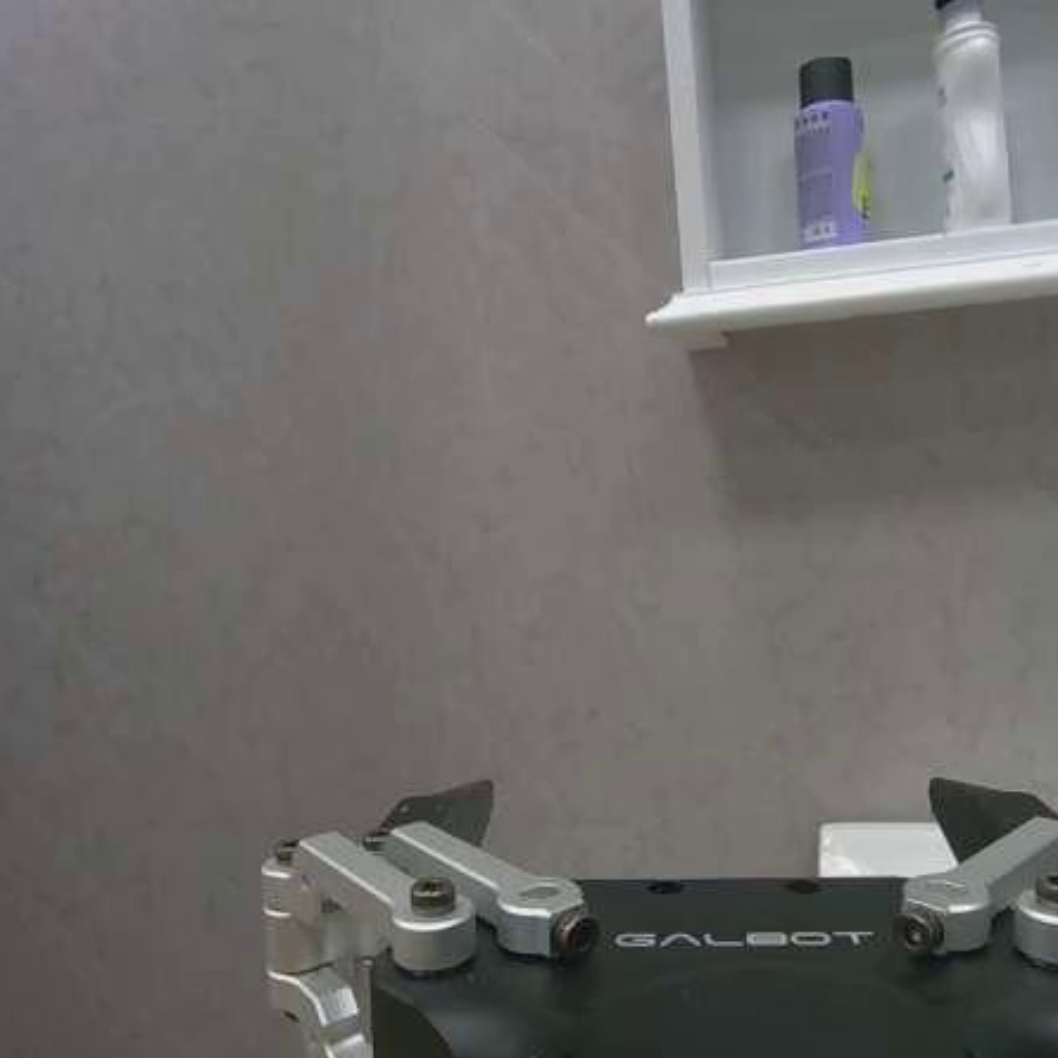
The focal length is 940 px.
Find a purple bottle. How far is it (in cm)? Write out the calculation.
Position in the image: (828, 129)
Edges: (827, 57), (836, 243)
Apparent span = √((836 - 827)² + (243 - 57)²) = 186 px
True span ≈ 11.6 cm
Distance from the camera = focal length × true span / apparent span = 940 × 11.6 / 186 = 58.6 cm
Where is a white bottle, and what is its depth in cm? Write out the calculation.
Position in the image: (971, 89)
Edges: (943, 115), (1003, 111)
Apparent span = √((1003 - 943)² + (115 - 111)²) = 60 px
True span ≈ 3.4 cm
Distance from the camera = focal length × true span / apparent span = 940 × 3.4 / 60 = 53.3 cm
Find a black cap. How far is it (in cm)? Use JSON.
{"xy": [828, 82], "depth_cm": 58.1}
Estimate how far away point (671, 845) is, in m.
0.75
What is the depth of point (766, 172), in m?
0.66
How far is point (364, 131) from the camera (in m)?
0.71
